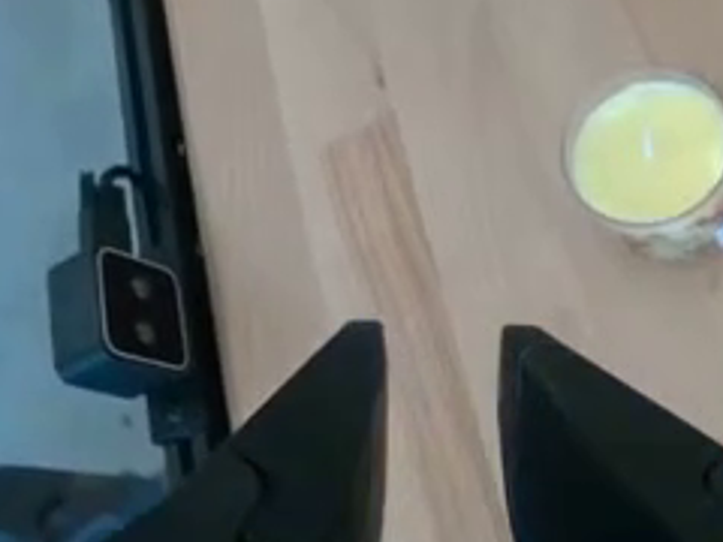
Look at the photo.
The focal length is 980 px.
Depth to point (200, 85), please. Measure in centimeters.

I'd say 43.1 centimeters.

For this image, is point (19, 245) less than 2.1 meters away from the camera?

Yep

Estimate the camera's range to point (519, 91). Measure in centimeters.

Roughly 35.6 centimeters from the viewpoint.

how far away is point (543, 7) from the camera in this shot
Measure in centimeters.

Point (543, 7) sits about 36.0 centimeters away.

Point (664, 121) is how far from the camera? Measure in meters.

Depth: 0.290 meters.

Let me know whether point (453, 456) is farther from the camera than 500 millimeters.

Nope

